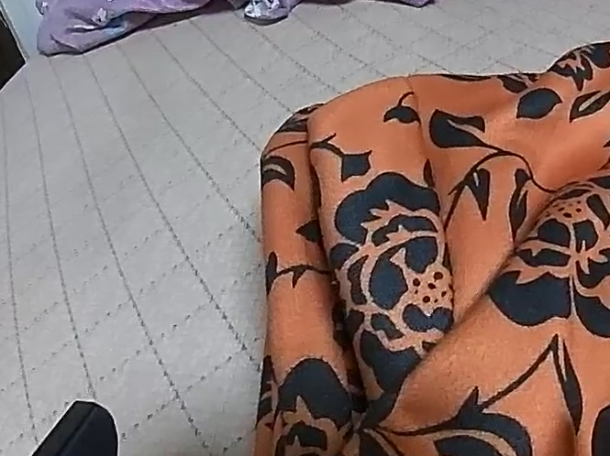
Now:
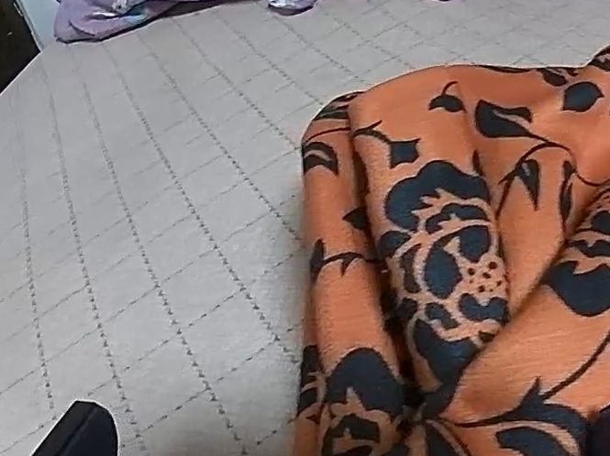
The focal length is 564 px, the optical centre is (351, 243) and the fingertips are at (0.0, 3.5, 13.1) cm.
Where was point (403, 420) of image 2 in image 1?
[349, 428]
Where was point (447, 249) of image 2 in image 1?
[393, 260]
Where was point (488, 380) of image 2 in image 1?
[427, 390]
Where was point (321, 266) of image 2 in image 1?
[274, 279]
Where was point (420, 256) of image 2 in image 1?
[367, 268]
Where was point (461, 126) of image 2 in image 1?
[415, 137]
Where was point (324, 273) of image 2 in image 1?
[276, 285]
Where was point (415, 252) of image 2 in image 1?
[361, 264]
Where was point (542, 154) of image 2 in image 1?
[493, 163]
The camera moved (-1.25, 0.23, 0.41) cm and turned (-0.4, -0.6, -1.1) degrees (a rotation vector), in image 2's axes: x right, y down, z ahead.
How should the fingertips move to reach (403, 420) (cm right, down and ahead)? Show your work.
Match in image 1: (349, 428)
Lens distortion: small
Without the rotation = (349, 428) rotated by (0.4, 0.6, 1.1) degrees = (351, 424)
Parallax in x = 351 - 403 = -52 px
Pixels from centre = 351 - 351 = 0 px
Depth = (focal length * move right - pixels from centre * move ahead) / parallax = (564 * (-1.25) - 0 * 0.41) / (-52) = (-705 - 0) / (-52) = -705 / (-52) = 13.6 cm
Right of the camera ~ 1.3 cm
Down from the camera ~ 4.5 cm
From the fingertips = (right, down, depth) - fingertips = (1.3, 4.5, 13.6) - (0.0, 3.5, 13.1) = (1.3, 1.0, 0.5) cm
If I closed now, would that point be between the fingertips? maybe
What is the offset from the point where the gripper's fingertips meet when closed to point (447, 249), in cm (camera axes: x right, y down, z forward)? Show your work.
Match in image 1: (393, 260)
Lens distortion: small
Without the rotation = (393, 260) rotated by (0.4, 0.6, 1.1) degrees = (399, 257)
Parallax in x = 399 - 447 = -48 px
Pixels from centre = 399 - 351 = 48 px
Depth = (focal length * move right - pixels from centre * move ahead) / parallax = (564 * (-1.25) - 48 * 0.41) / (-48) = (-705 - 19.68) / (-48) = -724.68 / (-48) = 15.1 cm
Right of the camera = (x - centre x) * depth / focal length = (447 - 351) * 15.1 / 564 = 2.6 cm
Down from the camera = (y - centre y) * depth / focal length = (249 - 243) * 15.1 / 564 = 0.2 cm
From the fingertips = (right, down, depth) - fingertips = (2.6, 0.2, 15.1) - (0.0, 3.5, 13.1) = (2.6, -3.3, 2.0) cm
If I closed now, would that point be between the fingertips? no
